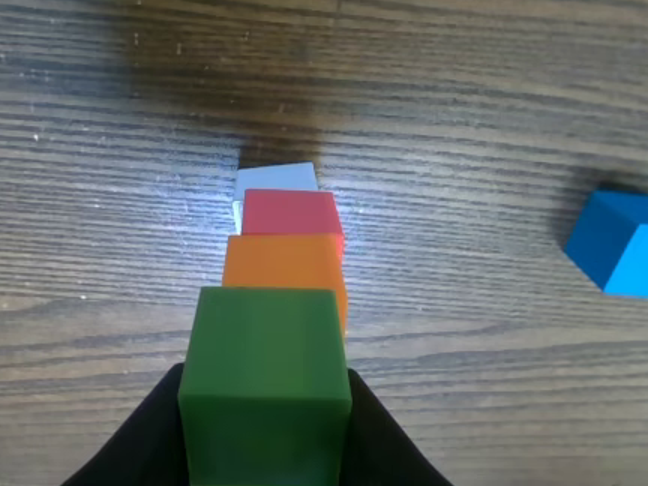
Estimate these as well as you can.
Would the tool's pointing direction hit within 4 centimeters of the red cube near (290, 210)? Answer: Yes.
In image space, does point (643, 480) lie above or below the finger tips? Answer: Below.
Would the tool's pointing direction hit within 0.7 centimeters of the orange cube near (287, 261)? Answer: No.
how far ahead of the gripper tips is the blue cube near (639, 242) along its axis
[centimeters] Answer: 6.2
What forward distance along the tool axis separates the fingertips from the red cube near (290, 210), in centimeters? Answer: 4.6
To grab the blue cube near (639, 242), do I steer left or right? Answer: right
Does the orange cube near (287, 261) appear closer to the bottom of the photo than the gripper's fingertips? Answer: No.
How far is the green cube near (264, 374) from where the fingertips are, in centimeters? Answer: 2.1
